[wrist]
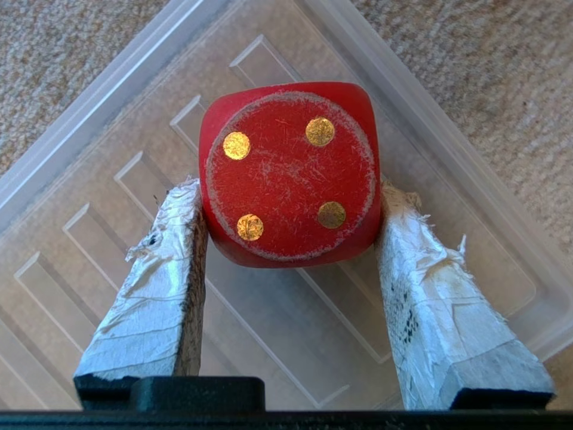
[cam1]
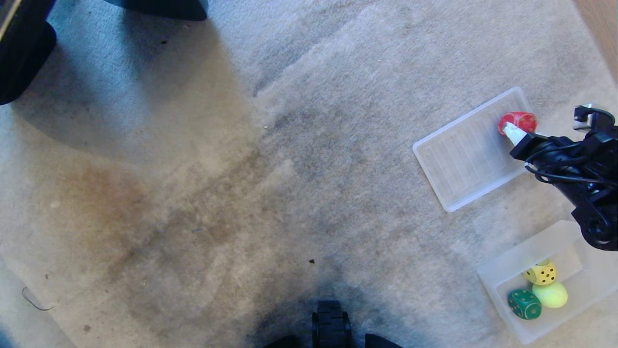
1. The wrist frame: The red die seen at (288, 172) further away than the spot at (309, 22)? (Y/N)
N
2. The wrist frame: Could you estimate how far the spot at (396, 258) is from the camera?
approx. 113 millimeters
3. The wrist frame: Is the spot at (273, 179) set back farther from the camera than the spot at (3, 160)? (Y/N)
N
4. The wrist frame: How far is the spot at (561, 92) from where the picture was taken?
approx. 156 millimeters
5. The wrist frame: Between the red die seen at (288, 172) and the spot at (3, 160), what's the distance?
approx. 137 millimeters
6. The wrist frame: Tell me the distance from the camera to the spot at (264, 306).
approx. 163 millimeters
